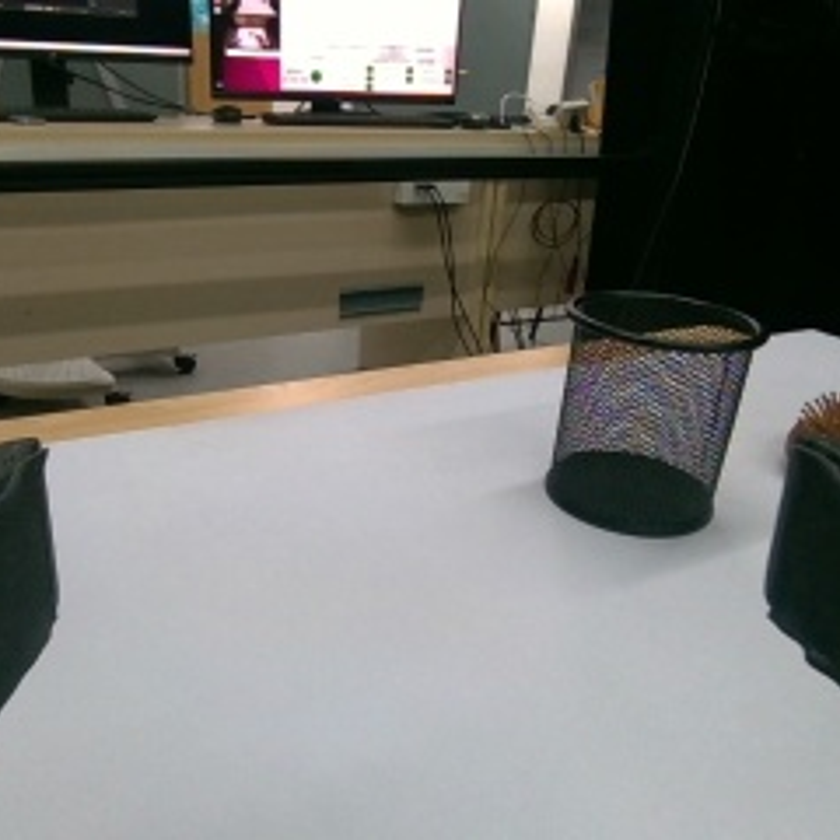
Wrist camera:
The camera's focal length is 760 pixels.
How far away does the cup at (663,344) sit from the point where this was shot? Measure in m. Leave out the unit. 0.323
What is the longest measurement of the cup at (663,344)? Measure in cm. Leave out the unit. 12.6
